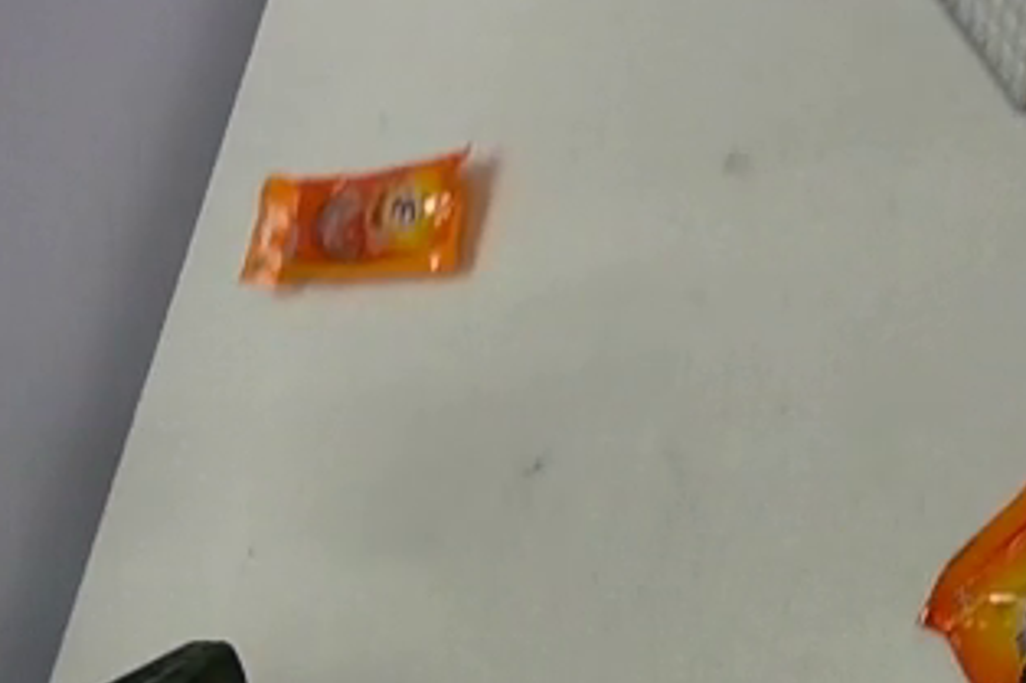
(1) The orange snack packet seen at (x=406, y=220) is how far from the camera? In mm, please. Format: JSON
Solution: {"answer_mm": 718}
